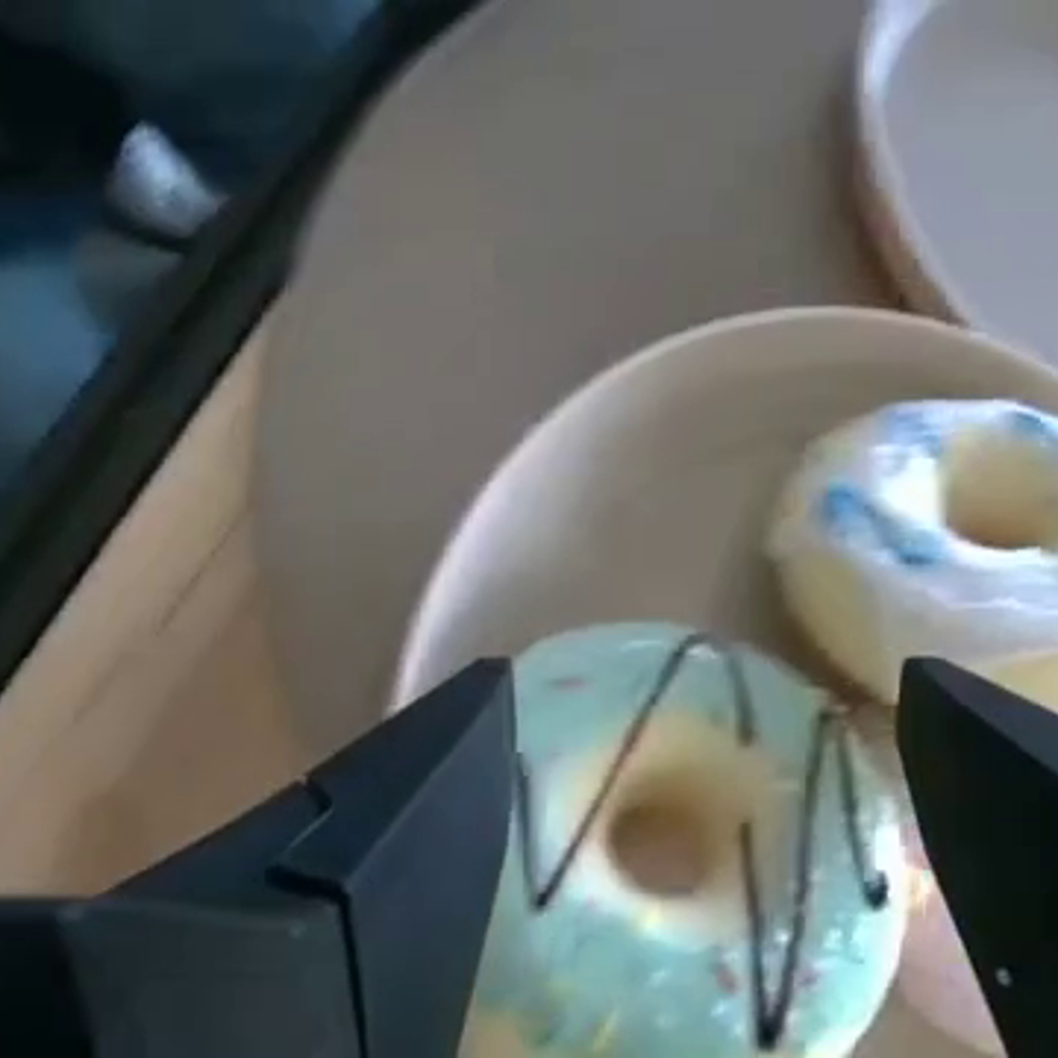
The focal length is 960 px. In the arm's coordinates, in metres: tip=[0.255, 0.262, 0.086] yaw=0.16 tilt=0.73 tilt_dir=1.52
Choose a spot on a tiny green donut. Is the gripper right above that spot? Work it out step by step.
Tiny green donut: at (692, 750)
Going straight down, the gripper lands at: (657, 739)
Gap right in the picture ≈ 0.005 m
Gap up in the picture ≈ -0.002 m
Picture right, in the arm's axes = (cos(yaw), sin(yaw)) = (cos(0.16), sin(0.16)) = (0.987, 0.159)
Picture up, in the arm's axes = (-sin(yaw), cos(yaw)) = (-0.159, 0.987)
Move = gap right × picture right + gap up × picture up = 0.005 × (0.987, 0.159) + (-0.002) × (-0.159, 0.987) = (0.005, -0.001) m
Goal = tip + move = (0.255, 0.262) + (0.005, -0.001) = (0.260, 0.261) m
Length of the move = √(0.005² + (-0.001)²) = 0.005 m
Lined up (within 0.02 m)? 0.005 < 0.02, so yes
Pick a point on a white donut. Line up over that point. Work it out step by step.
White donut: at (959, 545)
Going straight down, the gripper lands at: (657, 739)
Gap right in the picture ≈ 0.054 m
Gap up in the picture ≈ 0.035 m
Picture right, in the arm's axes = (cos(yaw), sin(yaw)) = (cos(0.16), sin(0.16)) = (0.987, 0.159)
Picture up, in the arm's axes = (-sin(yaw), cos(yaw)) = (-0.159, 0.987)
Move = gap right × picture right + gap up × picture up = 0.054 × (0.987, 0.159) + 0.035 × (-0.159, 0.987) = (0.048, 0.043) m
Goal = tip + move = (0.255, 0.262) + (0.048, 0.043) = (0.303, 0.305) m
Length of the move = √(0.048² + 0.043²) = 0.064 m
Lined up before moving (within 0.02 m)? 0.064 ≥ 0.02, so no
